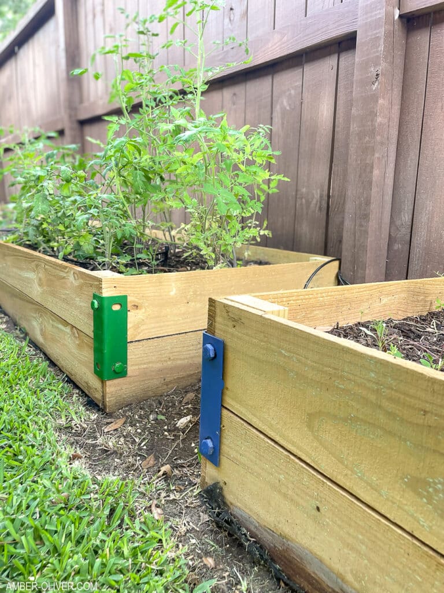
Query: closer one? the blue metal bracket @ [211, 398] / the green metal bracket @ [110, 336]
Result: blue metal bracket
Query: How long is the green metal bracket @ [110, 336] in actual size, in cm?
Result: 15.6
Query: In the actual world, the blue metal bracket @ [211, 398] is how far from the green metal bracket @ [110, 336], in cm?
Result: 29.3
